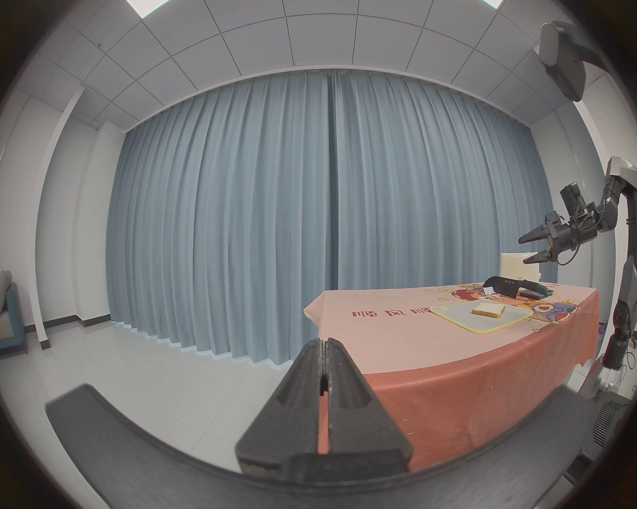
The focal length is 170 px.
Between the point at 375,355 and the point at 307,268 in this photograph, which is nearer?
the point at 375,355

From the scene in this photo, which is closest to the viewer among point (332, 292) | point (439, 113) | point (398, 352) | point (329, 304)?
point (398, 352)

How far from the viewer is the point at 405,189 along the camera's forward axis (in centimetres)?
122.8

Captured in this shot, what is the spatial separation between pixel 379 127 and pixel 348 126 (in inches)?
10.42

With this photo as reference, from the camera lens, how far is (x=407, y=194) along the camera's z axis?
1.226 metres

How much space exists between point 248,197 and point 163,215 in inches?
36.96

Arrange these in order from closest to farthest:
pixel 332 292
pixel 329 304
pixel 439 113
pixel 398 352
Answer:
pixel 398 352 → pixel 329 304 → pixel 332 292 → pixel 439 113

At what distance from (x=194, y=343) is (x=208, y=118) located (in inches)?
88.50

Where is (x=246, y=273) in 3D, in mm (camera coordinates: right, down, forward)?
(-549, 152, 1263)

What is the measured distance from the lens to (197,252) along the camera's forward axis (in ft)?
4.224

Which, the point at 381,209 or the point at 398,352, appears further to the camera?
the point at 381,209

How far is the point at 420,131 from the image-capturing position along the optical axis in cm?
122.6

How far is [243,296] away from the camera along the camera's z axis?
1.285 m

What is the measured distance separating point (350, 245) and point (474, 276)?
1.173 metres

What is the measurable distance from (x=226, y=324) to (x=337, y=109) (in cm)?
207.2

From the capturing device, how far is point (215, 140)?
1.304 meters

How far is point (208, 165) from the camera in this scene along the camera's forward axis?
1.297 m

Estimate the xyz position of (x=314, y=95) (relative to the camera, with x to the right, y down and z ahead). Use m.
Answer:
(-0.040, -1.488, 1.274)

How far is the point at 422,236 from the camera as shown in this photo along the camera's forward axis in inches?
47.31

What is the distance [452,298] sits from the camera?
19.97 inches

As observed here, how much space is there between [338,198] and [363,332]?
1.059 m

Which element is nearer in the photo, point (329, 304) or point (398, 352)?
point (398, 352)

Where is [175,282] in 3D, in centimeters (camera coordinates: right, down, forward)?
(-129.8, 26.8, 128.5)
